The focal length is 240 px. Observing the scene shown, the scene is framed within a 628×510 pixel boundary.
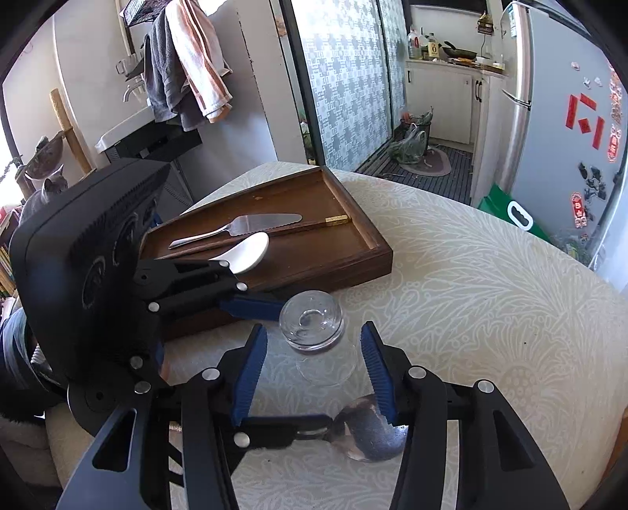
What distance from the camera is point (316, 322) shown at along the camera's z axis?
0.368 ft

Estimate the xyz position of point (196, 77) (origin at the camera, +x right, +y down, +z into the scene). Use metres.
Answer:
(-0.278, -0.446, 0.391)

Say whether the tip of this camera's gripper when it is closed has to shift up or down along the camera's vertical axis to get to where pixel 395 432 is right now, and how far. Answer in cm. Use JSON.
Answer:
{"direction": "down", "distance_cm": 5.4}

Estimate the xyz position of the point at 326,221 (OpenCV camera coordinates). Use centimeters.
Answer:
(1.3, -4.4, 23.9)

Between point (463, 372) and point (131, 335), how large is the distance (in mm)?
200

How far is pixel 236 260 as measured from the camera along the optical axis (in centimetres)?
21.6

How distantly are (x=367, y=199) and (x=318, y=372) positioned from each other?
208 mm

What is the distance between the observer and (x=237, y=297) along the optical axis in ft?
0.484

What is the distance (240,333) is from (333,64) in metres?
1.038

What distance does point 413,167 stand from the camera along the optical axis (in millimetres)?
1375

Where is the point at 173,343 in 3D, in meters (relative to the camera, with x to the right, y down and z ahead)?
(-0.131, 0.074, 0.189)

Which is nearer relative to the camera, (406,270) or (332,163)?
(406,270)

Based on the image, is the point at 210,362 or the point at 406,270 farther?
the point at 406,270

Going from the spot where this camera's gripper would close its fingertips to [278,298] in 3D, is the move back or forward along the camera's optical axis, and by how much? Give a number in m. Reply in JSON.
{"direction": "forward", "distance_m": 0.058}

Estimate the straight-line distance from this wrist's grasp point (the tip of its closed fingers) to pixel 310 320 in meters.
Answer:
0.018

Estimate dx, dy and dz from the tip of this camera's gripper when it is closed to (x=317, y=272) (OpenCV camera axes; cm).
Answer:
(0.2, -3.1, 5.4)

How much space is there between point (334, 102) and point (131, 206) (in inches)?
39.84

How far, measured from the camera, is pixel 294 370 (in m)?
0.161

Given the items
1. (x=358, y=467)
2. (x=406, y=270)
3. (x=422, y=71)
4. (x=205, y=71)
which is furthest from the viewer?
(x=422, y=71)

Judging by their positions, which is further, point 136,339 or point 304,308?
point 304,308

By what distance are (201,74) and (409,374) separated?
640 mm

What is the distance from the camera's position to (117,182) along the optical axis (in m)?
0.060

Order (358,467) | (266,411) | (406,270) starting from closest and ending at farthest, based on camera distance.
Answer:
(358,467)
(266,411)
(406,270)

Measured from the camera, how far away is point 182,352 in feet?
0.599

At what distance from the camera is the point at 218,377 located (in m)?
0.070

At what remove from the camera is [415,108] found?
1.456 metres
